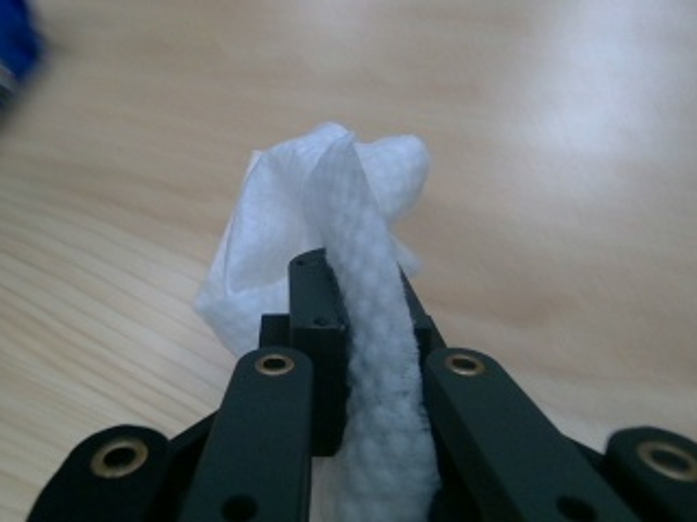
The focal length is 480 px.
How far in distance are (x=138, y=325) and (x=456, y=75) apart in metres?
0.17

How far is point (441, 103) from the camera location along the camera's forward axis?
0.21 m

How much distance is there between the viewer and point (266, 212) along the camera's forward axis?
0.16 meters

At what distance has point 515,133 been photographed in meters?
0.20

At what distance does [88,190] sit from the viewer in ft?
0.63

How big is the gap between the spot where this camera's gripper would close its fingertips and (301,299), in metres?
0.03

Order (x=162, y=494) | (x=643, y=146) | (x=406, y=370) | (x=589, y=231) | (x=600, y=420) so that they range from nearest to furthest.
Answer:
1. (x=162, y=494)
2. (x=406, y=370)
3. (x=600, y=420)
4. (x=589, y=231)
5. (x=643, y=146)

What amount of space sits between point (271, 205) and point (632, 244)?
0.12 meters

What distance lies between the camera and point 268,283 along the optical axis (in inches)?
5.70

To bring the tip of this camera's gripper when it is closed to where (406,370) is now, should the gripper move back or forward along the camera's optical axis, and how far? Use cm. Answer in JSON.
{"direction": "back", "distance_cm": 3.6}

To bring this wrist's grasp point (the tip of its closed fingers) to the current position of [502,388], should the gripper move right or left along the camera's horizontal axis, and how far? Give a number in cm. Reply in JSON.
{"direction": "right", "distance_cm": 2.4}

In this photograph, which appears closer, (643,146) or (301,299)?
(301,299)

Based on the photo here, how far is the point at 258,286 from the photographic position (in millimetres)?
144

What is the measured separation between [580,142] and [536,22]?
0.09 meters

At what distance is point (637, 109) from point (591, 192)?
0.05 metres

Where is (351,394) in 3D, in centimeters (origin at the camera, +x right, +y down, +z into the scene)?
(0.0, 2.2, 7.9)

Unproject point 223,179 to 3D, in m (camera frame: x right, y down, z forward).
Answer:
(-0.052, -0.034, 0.190)

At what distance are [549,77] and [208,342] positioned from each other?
0.18 metres

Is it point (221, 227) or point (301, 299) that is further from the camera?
point (221, 227)

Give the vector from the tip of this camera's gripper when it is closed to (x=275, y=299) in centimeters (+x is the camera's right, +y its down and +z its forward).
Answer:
(-1.8, 0.4, 2.1)

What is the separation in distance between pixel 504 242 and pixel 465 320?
0.03 m

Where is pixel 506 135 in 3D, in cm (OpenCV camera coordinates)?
(6.2, -5.0, 19.6)

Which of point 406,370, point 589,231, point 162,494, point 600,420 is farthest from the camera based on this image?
point 589,231

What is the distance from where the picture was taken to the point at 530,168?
185 mm

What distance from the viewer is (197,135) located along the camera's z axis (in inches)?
8.16

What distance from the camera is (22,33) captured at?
0.761ft

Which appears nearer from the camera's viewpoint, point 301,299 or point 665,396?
point 301,299
